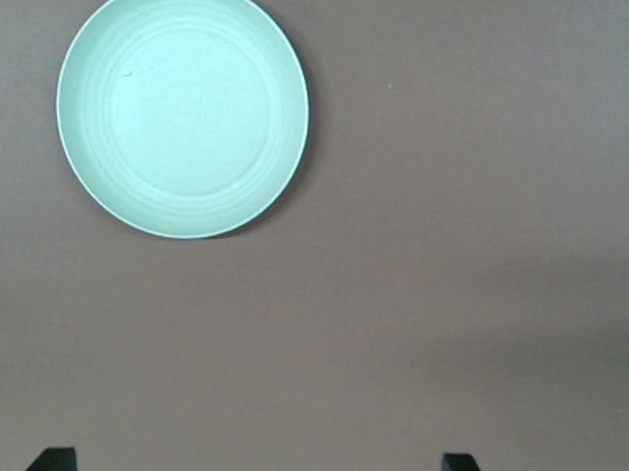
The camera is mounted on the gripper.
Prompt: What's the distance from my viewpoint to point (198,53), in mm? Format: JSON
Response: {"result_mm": 558}

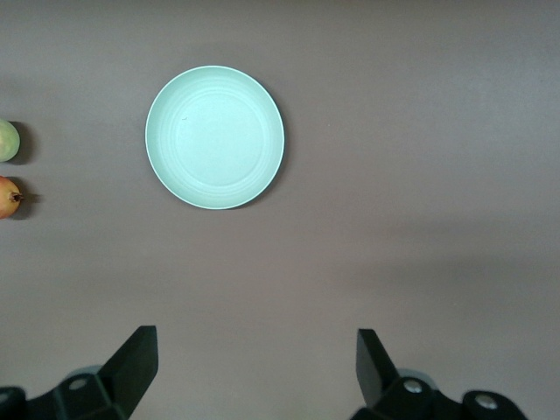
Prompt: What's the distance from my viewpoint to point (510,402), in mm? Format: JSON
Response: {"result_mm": 96}

